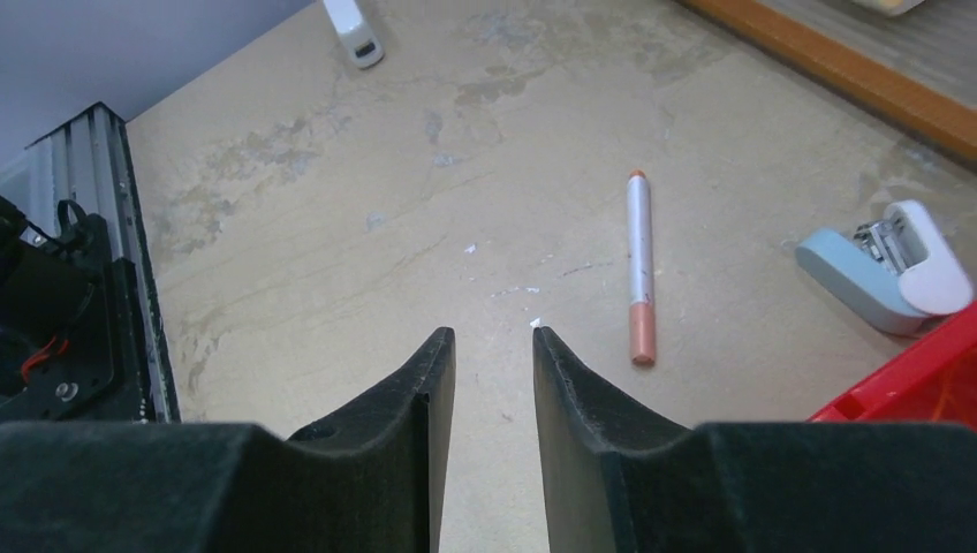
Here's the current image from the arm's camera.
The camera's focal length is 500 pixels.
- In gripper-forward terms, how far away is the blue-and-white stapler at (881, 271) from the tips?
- ~6.7 cm
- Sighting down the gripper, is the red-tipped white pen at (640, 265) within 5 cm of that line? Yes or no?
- no
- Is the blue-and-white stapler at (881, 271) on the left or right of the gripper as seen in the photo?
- right
